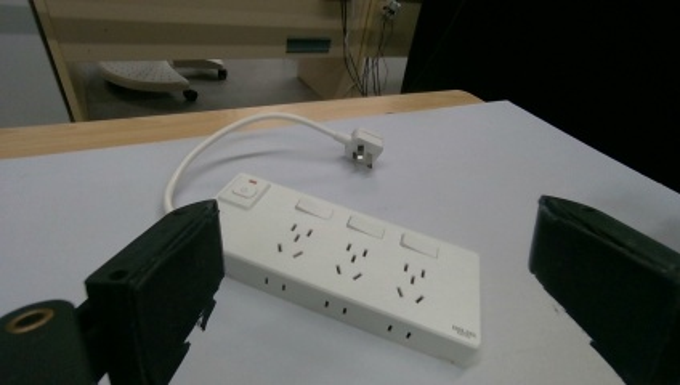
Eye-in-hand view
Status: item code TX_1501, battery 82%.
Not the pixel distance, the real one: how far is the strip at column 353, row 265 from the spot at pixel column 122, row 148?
10.4 inches
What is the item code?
The item code is TX_1501.
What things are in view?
Power strip, cord, plug, table, gripper fingers, wooden furniture, cables, wheeled base
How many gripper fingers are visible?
Two
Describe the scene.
A white power strip with its cord and plug lies on a pale tabletop with a wooden edge. Dark gripper fingers show at the left and right of the view. Behind the table are wooden furniture, some hanging cables and a base on casters.
